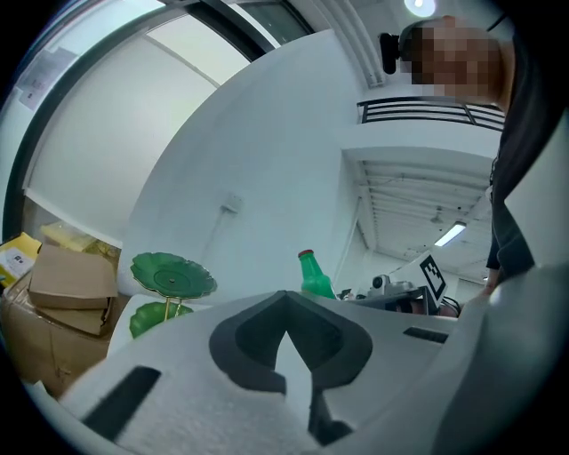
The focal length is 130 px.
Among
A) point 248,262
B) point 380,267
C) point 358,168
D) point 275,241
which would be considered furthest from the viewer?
point 380,267

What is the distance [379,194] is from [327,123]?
5.851 ft

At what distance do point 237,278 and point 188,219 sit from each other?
43.9cm

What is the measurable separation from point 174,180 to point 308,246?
1.113 meters

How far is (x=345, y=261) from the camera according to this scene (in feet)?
9.510

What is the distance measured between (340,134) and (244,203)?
4.632 feet

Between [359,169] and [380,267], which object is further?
[380,267]

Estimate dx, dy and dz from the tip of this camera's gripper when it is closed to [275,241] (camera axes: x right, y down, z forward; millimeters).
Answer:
(-65, 58, 797)

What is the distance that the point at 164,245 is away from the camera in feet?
1.457

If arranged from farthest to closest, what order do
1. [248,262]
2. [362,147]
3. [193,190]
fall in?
[362,147] > [248,262] > [193,190]

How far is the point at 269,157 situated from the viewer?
29.14 inches

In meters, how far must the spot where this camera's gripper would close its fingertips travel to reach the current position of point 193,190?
0.583

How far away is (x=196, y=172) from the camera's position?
0.490 metres

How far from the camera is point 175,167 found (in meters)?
0.420

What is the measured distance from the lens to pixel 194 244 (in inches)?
21.31

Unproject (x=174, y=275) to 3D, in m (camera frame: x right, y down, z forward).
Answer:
(-0.237, 0.110, 0.236)

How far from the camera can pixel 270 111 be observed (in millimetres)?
662

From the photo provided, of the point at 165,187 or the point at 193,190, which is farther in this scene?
the point at 193,190

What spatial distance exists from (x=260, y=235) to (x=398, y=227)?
12.246ft

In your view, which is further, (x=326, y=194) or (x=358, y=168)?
(x=358, y=168)

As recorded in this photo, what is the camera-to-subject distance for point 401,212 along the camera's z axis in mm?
2293

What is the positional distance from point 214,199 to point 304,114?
92.6 centimetres

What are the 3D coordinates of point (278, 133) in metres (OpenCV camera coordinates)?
(-0.030, -0.569, 0.742)

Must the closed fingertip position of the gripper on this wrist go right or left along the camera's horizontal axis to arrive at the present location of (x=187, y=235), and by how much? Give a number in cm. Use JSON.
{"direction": "left", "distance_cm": 42.8}

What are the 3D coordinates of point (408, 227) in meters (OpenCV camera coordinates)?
(3.074, 0.075, 2.605)

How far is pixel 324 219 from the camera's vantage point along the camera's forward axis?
4.487 feet

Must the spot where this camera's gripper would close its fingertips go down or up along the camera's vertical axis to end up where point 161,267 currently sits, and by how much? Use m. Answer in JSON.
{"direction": "down", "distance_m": 0.041}
